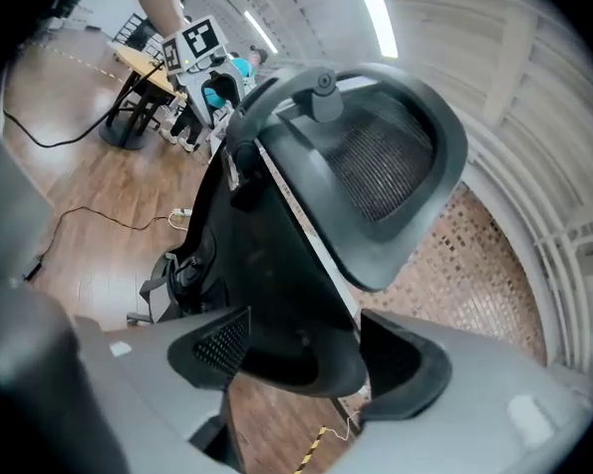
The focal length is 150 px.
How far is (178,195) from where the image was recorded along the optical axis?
127.8 cm

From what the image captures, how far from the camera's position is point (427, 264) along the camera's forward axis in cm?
97.7

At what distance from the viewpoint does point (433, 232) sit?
3.255 ft

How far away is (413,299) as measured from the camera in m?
0.978

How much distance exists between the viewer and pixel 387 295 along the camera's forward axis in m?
1.089

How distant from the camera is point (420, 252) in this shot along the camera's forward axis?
3.364 feet

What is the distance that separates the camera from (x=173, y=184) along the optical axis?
1293 millimetres

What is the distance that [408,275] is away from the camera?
1.042 metres

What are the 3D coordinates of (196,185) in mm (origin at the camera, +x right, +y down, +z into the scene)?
(-1229, -624, 1615)

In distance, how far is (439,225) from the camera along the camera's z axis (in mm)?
971
